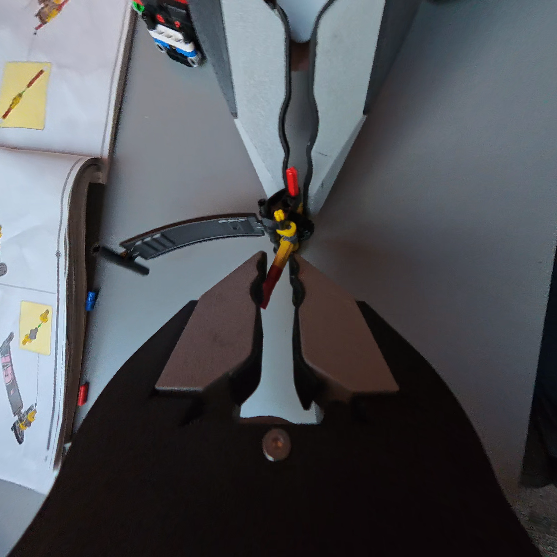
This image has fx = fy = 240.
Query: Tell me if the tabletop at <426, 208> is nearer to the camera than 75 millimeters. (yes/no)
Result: no
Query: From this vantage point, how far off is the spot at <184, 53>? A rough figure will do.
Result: Somewhere near 7 inches.
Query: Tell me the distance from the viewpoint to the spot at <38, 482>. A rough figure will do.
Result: 8 inches from the camera.
